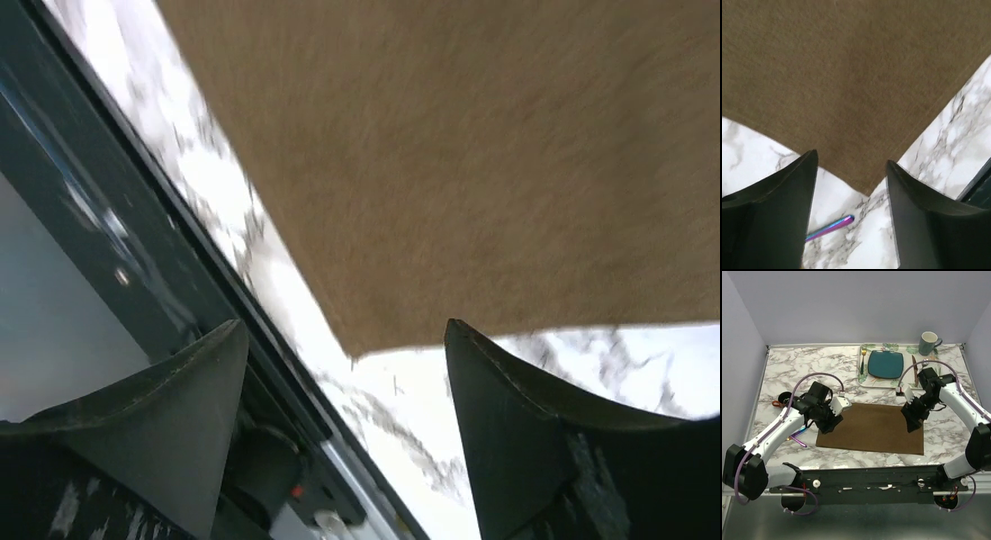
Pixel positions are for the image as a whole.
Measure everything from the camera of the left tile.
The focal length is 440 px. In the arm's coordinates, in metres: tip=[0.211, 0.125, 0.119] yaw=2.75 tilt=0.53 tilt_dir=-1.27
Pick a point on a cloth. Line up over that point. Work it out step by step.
Cloth: pixel (450, 146)
Going straight down, the gripper lands at: (419, 225)
Error right in the picture ~ 0.013 m
Error up in the picture ~ 0.042 m
Picture right, in the arm's axes = (cos(yaw), sin(yaw)) = (cos(2.75), sin(2.75)) = (-0.924, 0.382)
Picture up, in the arm's axes = (-sin(yaw), cos(yaw)) = (-0.382, -0.924)
Move = error right * picture right + error up * picture up = 0.013 * (-0.924, 0.382) + 0.042 * (-0.382, -0.924) = (-0.028, -0.034) m
Goal = tip + move = (0.211, 0.125) + (-0.028, -0.034) = (0.183, 0.091) m
Length of the move = sqrt((-0.028)**2 + (-0.034)**2) = 0.044 m
Lined up to begin with (within 0.02 m)? 0.044 >= 0.02, so no
